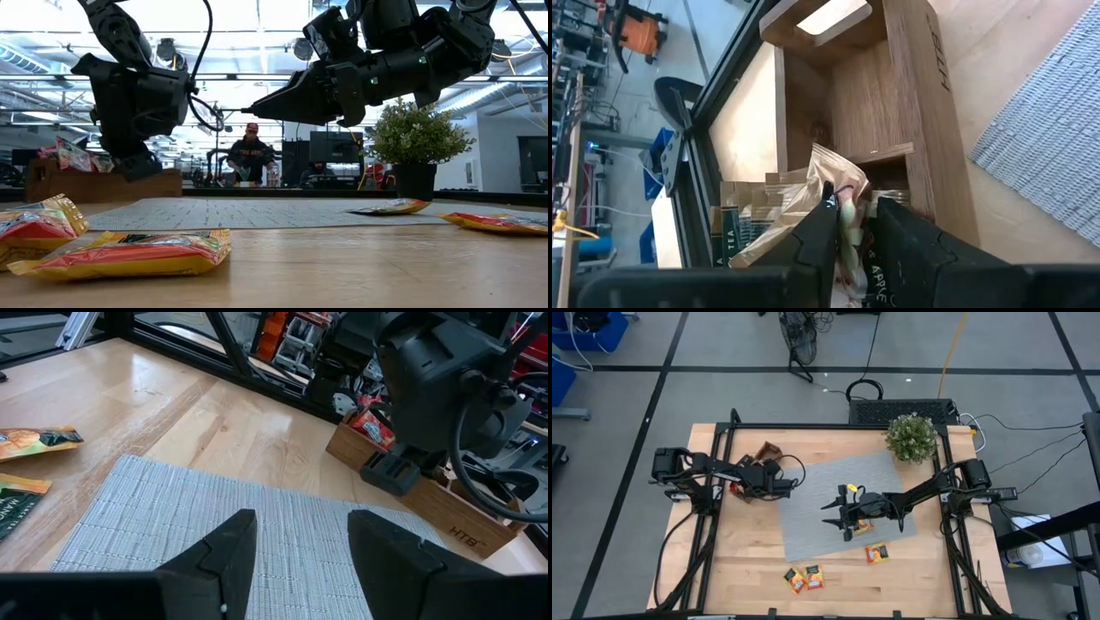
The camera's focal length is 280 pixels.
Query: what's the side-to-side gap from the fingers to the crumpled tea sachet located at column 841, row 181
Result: Left: 0.5 centimetres.
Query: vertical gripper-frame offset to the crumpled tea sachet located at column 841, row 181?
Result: Up: 1.1 centimetres.
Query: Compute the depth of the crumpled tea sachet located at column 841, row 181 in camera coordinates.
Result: ~10.4 centimetres.
